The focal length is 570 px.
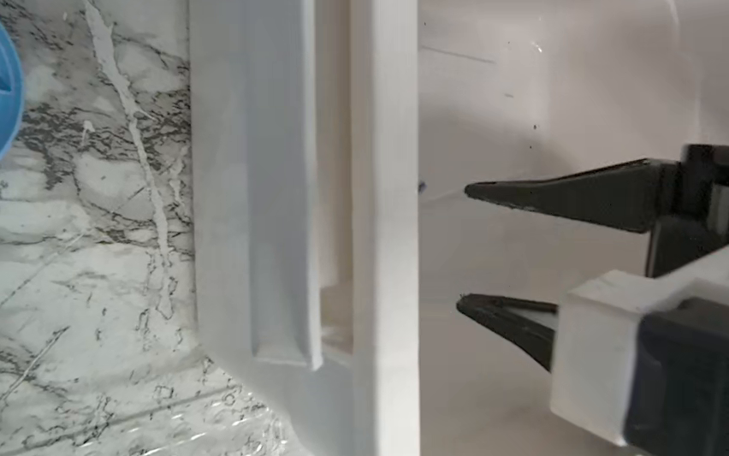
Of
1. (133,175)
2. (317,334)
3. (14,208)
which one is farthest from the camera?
(133,175)

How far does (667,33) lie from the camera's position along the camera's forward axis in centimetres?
35.8

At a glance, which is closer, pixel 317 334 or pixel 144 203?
pixel 317 334

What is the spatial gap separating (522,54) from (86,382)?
33.8cm

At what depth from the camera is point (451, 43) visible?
1.214 ft

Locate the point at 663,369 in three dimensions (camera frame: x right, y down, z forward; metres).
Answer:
(0.063, 0.028, 0.115)

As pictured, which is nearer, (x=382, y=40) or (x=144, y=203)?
(x=382, y=40)

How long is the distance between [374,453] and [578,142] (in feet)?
1.131

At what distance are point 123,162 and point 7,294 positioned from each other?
65mm

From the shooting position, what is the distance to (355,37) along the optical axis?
12.3cm

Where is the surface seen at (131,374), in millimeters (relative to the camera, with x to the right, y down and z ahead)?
(-101, 61, 265)

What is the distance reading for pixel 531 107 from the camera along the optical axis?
0.428m

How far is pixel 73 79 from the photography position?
245mm

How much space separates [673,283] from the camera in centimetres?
13.0

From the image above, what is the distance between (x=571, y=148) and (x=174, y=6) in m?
0.290

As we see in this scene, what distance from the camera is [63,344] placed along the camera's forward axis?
24.8cm

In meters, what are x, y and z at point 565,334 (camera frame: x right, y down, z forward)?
(0.048, 0.024, 0.132)

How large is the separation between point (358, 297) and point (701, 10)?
335 millimetres

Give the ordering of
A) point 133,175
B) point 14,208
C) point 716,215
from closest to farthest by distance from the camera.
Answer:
point 716,215
point 14,208
point 133,175

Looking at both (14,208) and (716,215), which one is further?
(14,208)

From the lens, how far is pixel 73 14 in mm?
244

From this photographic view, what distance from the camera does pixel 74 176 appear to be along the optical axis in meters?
0.247

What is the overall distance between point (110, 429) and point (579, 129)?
1.134 feet
